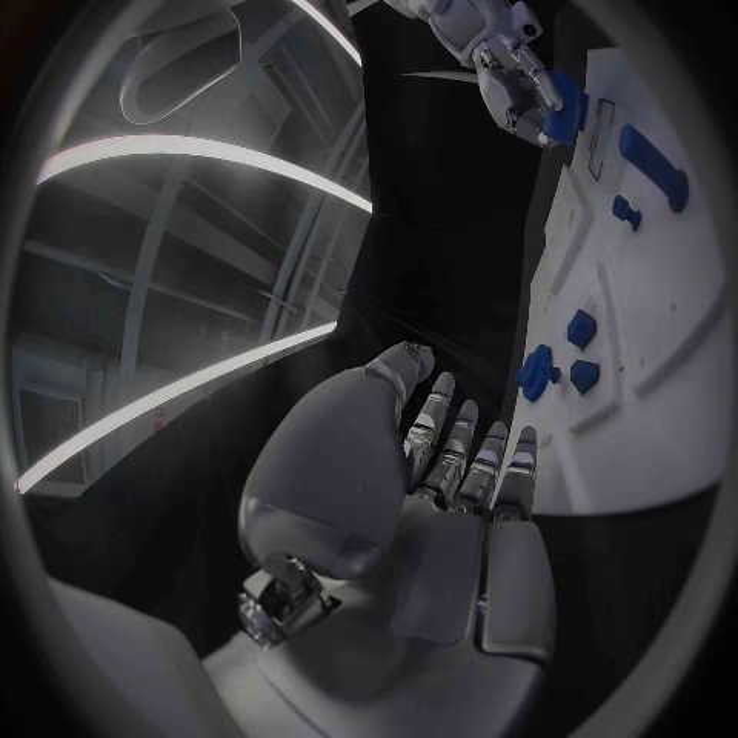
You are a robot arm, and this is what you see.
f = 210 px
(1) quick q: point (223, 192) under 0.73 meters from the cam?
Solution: nope
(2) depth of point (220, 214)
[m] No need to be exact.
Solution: 1.62 meters
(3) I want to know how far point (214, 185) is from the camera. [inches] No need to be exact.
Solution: 56 inches
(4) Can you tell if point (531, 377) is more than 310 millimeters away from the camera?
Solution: nope
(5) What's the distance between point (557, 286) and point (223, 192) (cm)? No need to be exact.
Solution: 259 centimeters
